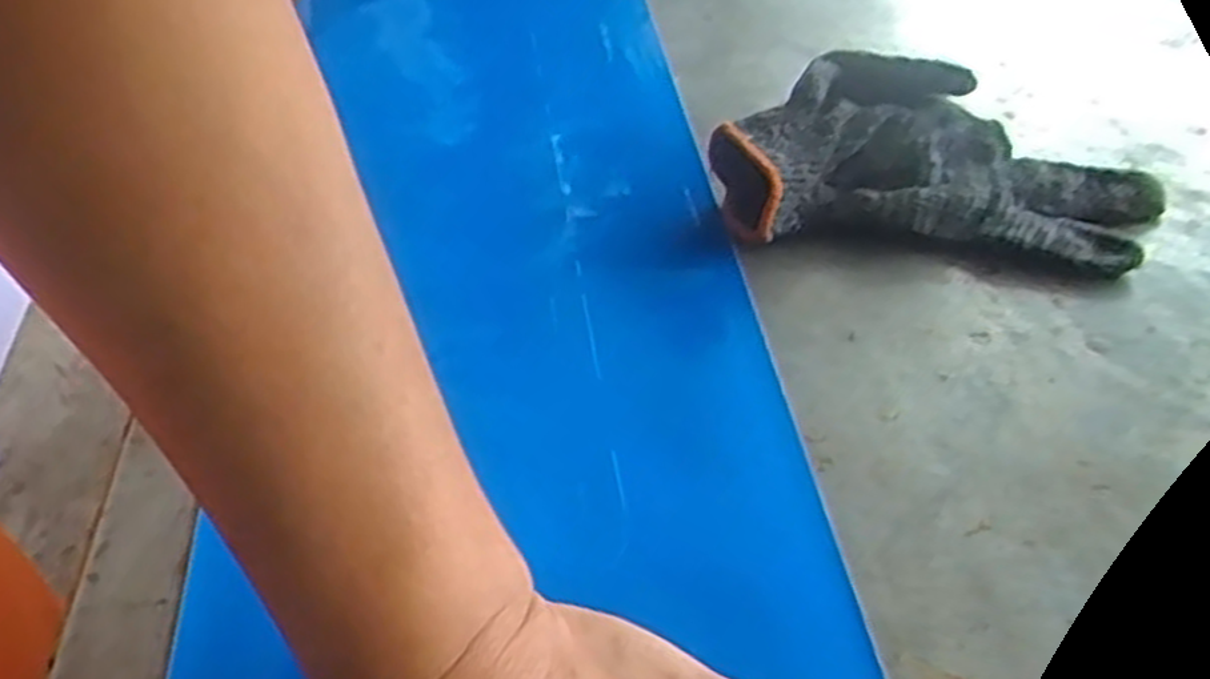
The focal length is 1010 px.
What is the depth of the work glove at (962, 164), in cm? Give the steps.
Opposite edges: (708, 144), (1162, 185)
True span ≈ 19.2 cm
Span in pixels = √((1162 − 708)² + (185 − 144)²) = 456 px
Distance from the camera = focal length × true span / span in pixels = 1010 × 19.2 / 456 = 42.5 cm
